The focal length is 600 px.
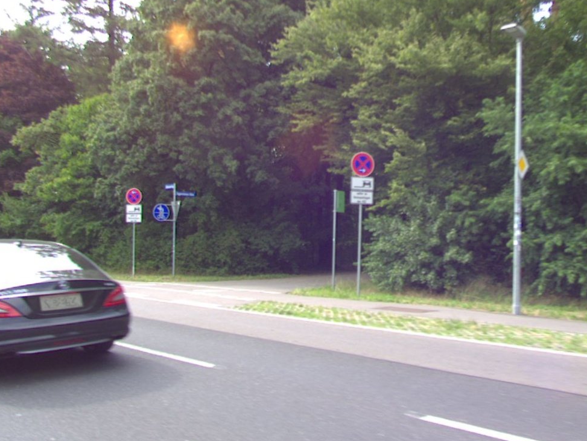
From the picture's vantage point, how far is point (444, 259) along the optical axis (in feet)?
49.7

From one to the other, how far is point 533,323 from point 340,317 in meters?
3.45

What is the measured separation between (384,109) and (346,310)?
7.44 metres

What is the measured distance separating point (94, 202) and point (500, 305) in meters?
23.0

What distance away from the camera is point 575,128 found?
12.2 m

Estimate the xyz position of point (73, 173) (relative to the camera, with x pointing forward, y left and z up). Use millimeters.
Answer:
(30059, 10426, 2150)

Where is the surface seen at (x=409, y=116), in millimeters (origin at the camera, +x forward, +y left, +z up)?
(16633, -3283, 2808)

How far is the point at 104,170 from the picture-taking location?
83.9 feet

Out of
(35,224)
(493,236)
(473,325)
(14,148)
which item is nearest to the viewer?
(473,325)

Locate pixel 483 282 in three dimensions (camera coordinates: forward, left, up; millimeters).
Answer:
(14502, -4717, -1484)

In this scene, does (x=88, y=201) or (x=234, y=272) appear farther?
(x=88, y=201)

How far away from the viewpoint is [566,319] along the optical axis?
1079 cm

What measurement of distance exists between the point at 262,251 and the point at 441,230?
12428mm

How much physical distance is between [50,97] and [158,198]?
12.3 meters

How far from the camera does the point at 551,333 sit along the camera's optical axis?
8807 mm

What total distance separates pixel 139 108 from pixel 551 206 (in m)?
17.5

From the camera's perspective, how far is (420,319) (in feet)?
35.7

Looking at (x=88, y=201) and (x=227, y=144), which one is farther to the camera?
(x=88, y=201)

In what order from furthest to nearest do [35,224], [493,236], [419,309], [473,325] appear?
[35,224], [493,236], [419,309], [473,325]

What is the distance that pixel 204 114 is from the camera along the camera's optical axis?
23819 millimetres

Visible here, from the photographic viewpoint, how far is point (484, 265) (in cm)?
1477

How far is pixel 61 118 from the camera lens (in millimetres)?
32085
